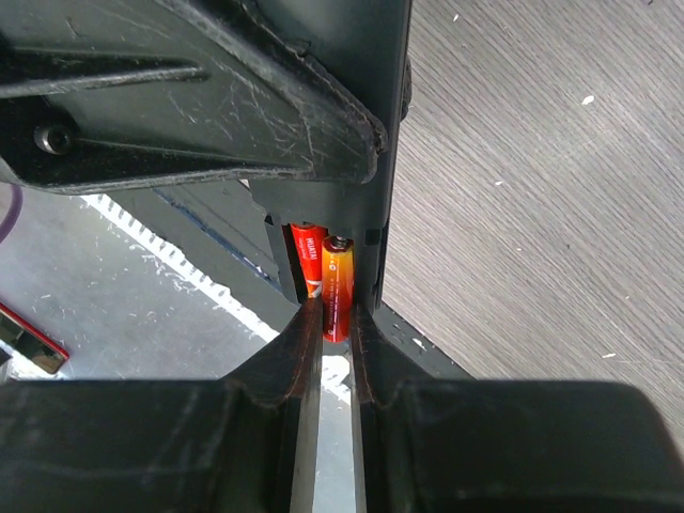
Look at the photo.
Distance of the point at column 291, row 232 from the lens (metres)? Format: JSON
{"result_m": 0.125}
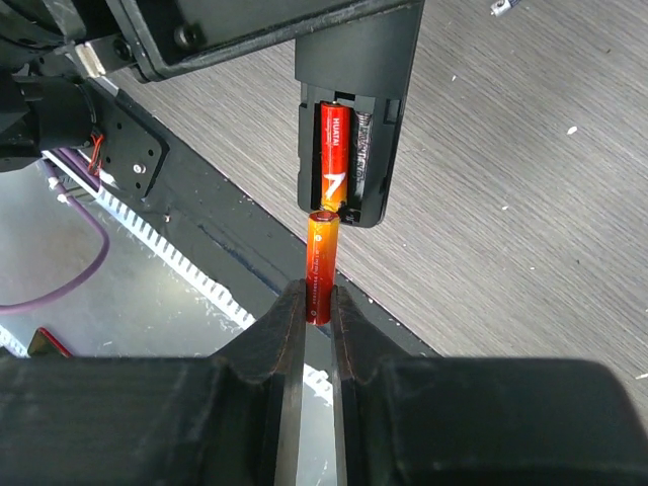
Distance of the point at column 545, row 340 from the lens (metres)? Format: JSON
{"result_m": 0.298}
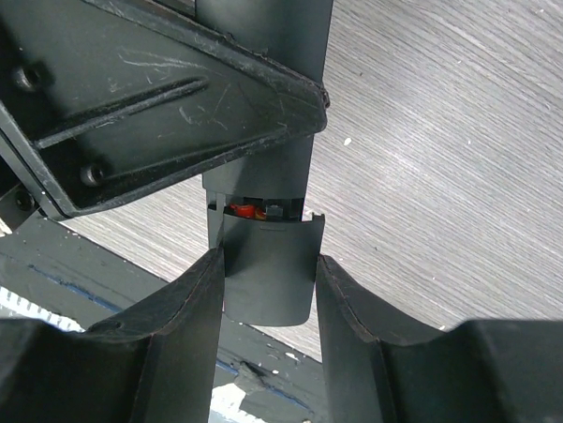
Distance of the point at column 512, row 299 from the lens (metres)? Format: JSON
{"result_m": 0.297}
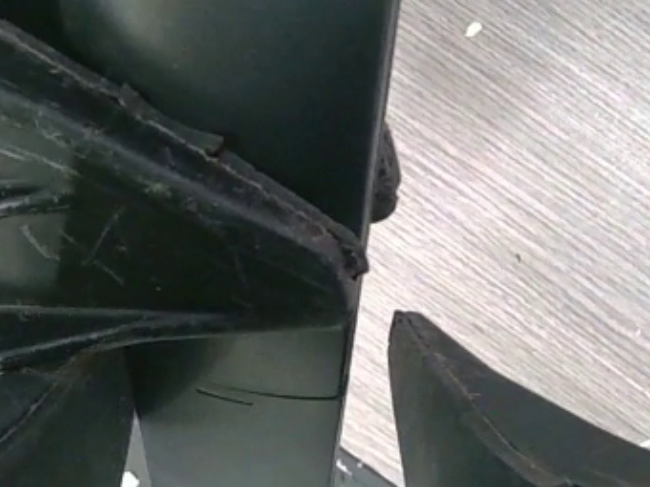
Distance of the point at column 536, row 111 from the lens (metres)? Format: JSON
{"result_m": 0.269}
